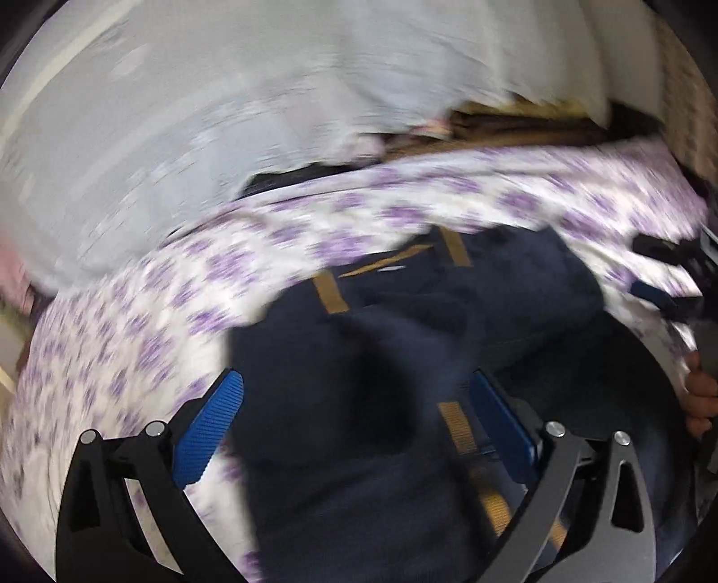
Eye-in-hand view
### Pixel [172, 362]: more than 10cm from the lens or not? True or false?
True.

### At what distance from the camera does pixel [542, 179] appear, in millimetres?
Approx. 310mm.

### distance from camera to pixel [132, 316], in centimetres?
Approx. 33.3cm.

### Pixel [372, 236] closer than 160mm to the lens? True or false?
False.

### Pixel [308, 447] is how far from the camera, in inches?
Approx. 6.5in.

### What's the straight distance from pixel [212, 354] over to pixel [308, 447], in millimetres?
Approx. 150mm.

